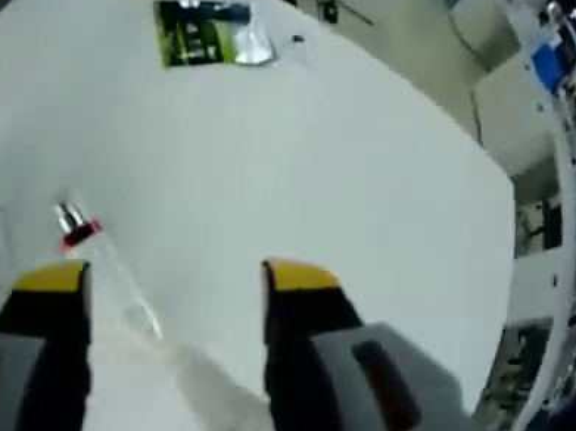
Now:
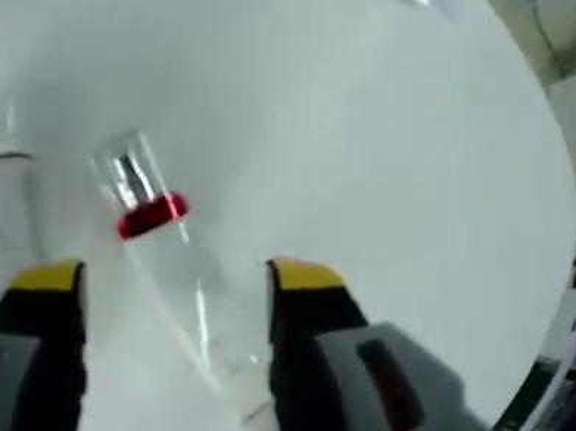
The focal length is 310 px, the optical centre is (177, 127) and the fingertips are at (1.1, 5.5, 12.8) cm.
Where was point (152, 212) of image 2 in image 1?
[80, 238]
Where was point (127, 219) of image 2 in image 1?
[66, 244]
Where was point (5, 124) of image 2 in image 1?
out of view
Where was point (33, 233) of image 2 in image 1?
[12, 263]
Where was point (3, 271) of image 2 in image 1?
out of view
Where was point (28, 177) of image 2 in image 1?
[6, 224]
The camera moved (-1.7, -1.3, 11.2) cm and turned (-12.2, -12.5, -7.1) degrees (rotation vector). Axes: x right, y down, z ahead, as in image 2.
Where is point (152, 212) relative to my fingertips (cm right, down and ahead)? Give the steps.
Same point in image 1: (80, 238)
Lens distortion: too large to triangulate
Depth ≈ 14.1 cm
Right of the camera = (x − centre x) × depth ÷ focal length = (152 − 177) × 14.1 ÷ 310 = -1.1 cm
Down from the camera = (y − centre y) × depth ÷ focal length = (212 − 127) × 14.1 ÷ 310 = 3.9 cm
From the fingertips = (right, down, depth) − fingertips = (-1.1, 3.9, 14.1) − (1.1, 5.5, 12.8) = (-2.2, -1.6, 1.3) cm
Between the fingers? maybe
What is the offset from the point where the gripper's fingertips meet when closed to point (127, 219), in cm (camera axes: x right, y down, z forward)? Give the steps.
Same point in image 1: (66, 244)
Lens distortion: too large to triangulate
Depth ≈ 14.1 cm
Right of the camera ≈ -2.4 cm
Down from the camera ≈ 4.4 cm
From the fingertips = (right, down, depth) − fingertips = (-2.4, 4.4, 14.1) − (1.1, 5.5, 12.8) = (-3.5, -1.1, 1.3) cm
Between the fingers? maybe
